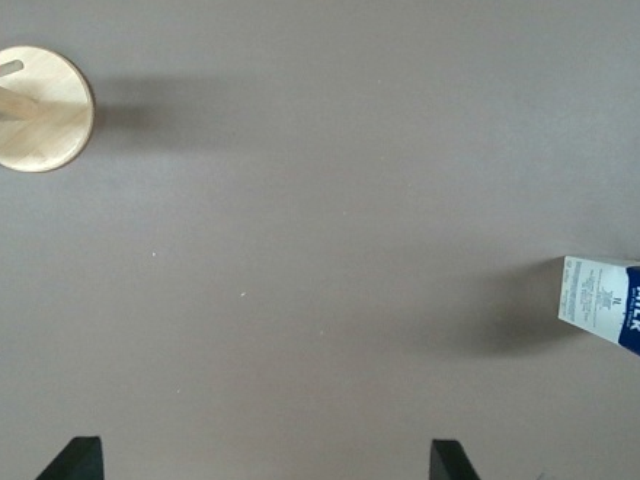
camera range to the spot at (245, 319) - 60 centimeters
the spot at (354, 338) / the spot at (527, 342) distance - 19 centimeters
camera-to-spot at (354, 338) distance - 61 centimeters
